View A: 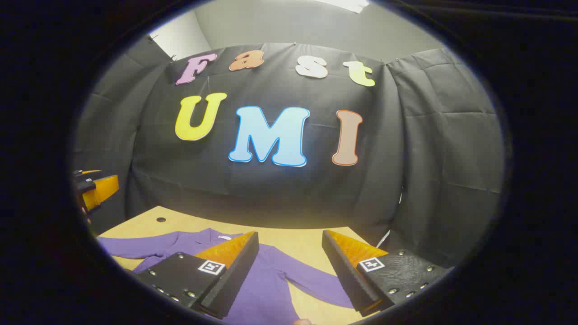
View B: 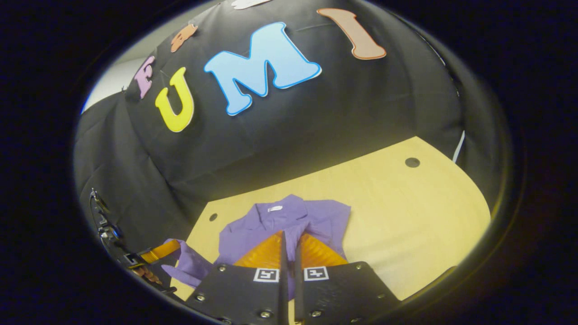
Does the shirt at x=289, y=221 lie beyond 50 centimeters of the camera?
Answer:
No.
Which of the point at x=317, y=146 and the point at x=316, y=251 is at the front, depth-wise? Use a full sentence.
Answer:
Looking at the point at x=317, y=146 and the point at x=316, y=251, the camera sits closer to the point at x=316, y=251.
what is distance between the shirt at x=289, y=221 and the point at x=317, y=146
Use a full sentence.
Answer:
Going straight from the shirt at x=289, y=221 to the point at x=317, y=146 covers 29.3 centimeters.
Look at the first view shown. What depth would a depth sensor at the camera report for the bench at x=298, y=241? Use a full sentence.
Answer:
The distance from the camera to the bench at x=298, y=241 comes out to 53.0 centimeters.
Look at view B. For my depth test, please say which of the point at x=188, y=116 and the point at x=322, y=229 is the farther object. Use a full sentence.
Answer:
In terms of distance to the camera, between the point at x=188, y=116 and the point at x=322, y=229 the larger belongs to the point at x=188, y=116.
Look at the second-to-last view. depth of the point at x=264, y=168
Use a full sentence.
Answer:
The point at x=264, y=168 has a depth from the camera of 62.5 centimeters.
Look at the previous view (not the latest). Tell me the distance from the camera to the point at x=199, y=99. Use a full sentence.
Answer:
The distance between the lens and the point at x=199, y=99 is 61.7 centimeters.
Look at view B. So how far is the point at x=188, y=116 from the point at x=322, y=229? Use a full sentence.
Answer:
The point at x=322, y=229 lies at a distance from the point at x=188, y=116 of about 68.6 centimeters.
